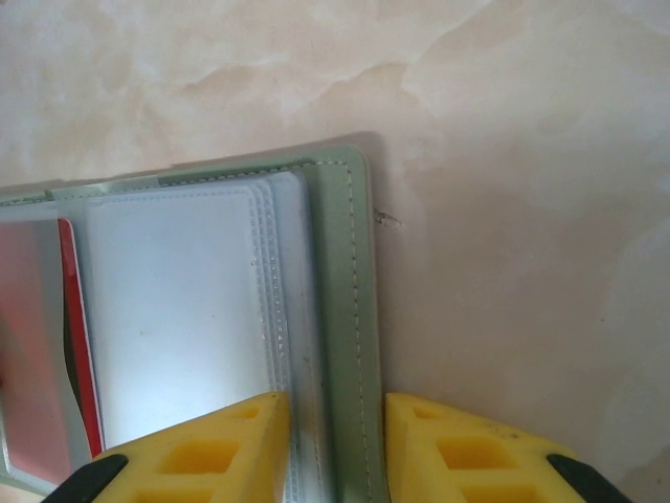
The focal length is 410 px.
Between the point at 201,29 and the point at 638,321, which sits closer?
the point at 638,321

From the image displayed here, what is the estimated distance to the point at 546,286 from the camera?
7.7 cm

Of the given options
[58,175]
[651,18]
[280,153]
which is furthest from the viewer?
[58,175]

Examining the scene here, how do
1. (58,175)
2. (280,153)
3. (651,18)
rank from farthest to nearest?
(58,175)
(280,153)
(651,18)

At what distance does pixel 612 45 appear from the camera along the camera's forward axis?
7.0 cm

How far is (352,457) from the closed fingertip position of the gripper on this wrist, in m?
0.01

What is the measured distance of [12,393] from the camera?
0.464 ft

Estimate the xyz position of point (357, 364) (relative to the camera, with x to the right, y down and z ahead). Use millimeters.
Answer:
(5, 23, 90)

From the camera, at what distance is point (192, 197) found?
99 millimetres

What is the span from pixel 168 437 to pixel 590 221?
8.3 centimetres

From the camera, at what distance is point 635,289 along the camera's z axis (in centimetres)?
7.2

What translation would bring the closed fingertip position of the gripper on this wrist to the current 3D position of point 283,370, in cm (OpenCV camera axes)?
(-1.2, -0.9, 0.0)

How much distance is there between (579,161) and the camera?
0.07 m

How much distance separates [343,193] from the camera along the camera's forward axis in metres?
0.09

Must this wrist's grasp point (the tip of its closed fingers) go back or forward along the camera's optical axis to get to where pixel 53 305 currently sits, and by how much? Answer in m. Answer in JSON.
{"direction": "forward", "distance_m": 0.033}

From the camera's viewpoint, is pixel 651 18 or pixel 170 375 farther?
pixel 170 375

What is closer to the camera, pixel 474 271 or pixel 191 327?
pixel 474 271

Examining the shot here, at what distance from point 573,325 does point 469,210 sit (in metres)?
0.03

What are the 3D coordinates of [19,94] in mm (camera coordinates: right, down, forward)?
(-102, -52, 131)

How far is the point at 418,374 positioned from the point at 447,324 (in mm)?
13

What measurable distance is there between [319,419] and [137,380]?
0.181 feet

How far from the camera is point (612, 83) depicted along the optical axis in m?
0.07

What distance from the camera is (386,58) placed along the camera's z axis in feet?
0.28

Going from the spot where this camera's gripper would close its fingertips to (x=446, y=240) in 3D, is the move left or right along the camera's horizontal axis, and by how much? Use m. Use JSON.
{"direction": "right", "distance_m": 0.022}

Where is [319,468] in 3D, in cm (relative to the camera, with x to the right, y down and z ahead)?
(-0.4, 4.9, 9.4)

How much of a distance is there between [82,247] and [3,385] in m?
0.07

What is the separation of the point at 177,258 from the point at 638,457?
4.11 inches
